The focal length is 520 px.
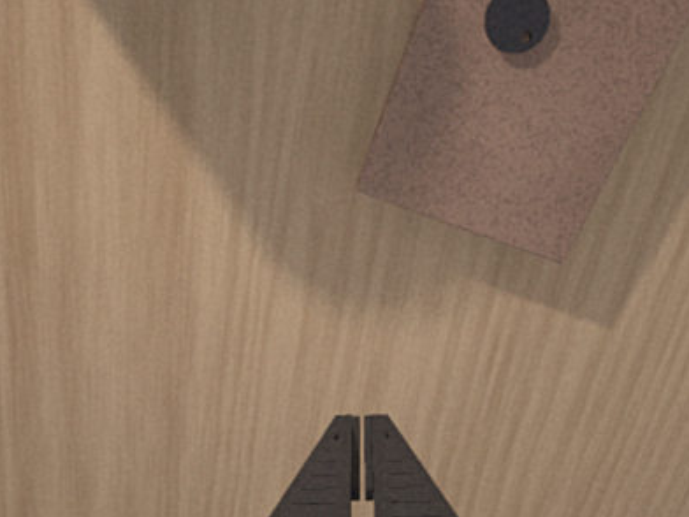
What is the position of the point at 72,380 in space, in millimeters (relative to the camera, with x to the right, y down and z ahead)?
(-131, 59, 265)

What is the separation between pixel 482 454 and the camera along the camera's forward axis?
0.274 m

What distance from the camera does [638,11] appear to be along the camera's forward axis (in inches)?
6.87

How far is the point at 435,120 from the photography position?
19.1 centimetres

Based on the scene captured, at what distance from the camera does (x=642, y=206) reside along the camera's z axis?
22.2 cm

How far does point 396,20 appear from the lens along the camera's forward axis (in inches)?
7.85

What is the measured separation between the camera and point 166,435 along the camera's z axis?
27.6 centimetres

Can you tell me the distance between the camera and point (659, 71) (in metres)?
0.181

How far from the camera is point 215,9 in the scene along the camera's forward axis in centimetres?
20.1

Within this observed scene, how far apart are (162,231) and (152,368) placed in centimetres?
7.1

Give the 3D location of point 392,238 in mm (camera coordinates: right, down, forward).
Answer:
(22, -9, 232)
